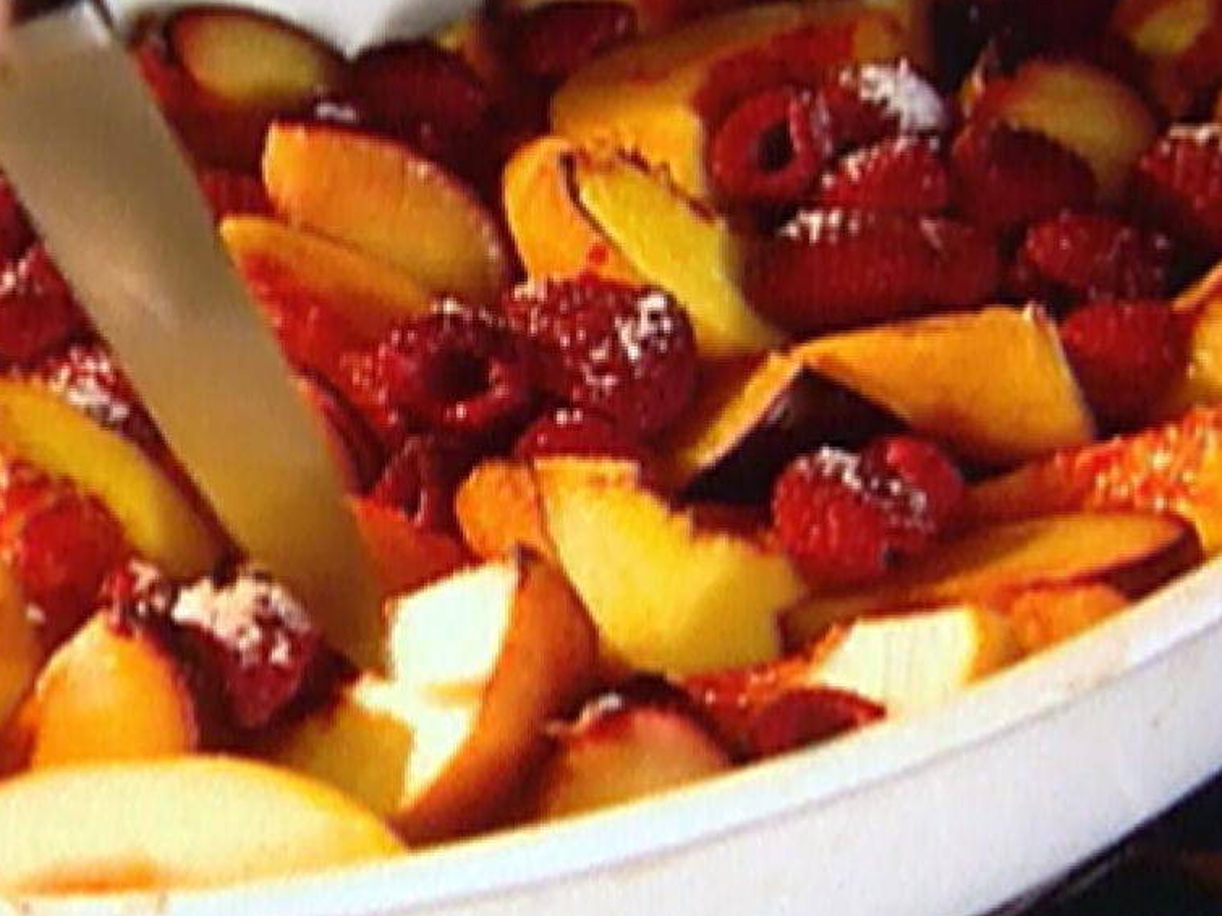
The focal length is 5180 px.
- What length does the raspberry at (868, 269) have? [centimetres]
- 3.3 cm
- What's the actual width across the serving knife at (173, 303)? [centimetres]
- 1.8 cm
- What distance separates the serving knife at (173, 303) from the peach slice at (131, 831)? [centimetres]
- 7.6 cm
